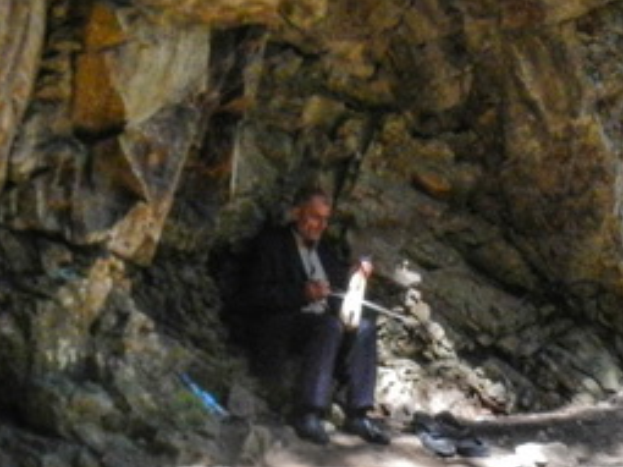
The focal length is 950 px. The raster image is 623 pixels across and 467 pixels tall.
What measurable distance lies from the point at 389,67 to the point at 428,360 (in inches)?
100

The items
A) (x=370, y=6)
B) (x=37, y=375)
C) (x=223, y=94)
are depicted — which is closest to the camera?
(x=37, y=375)

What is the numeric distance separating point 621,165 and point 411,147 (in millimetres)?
1806

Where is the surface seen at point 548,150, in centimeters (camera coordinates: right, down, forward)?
(204, -71, 812)

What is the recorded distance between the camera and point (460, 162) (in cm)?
860

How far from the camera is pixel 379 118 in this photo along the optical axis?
27.4 ft

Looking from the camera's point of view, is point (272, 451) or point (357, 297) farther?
point (357, 297)

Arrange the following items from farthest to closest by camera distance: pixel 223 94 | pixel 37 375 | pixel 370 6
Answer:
pixel 370 6 > pixel 223 94 > pixel 37 375

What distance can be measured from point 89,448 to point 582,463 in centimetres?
349

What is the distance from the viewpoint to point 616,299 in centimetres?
888

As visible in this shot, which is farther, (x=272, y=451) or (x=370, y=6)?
(x=370, y=6)

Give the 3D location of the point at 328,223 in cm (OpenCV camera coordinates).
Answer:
(15, -9, 822)

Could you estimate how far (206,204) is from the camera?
23.0ft

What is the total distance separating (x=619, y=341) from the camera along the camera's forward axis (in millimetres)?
9011

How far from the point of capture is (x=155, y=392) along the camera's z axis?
5.77 m

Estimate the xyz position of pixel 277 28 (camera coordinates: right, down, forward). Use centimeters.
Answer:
(-25, -154, 714)

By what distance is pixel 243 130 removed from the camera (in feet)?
24.2

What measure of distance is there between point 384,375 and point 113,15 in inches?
167

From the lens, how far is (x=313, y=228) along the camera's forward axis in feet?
24.1

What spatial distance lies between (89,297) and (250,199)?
7.88 feet

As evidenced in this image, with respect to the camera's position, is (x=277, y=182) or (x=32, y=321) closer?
(x=32, y=321)

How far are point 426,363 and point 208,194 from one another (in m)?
2.58

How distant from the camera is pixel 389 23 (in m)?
7.78
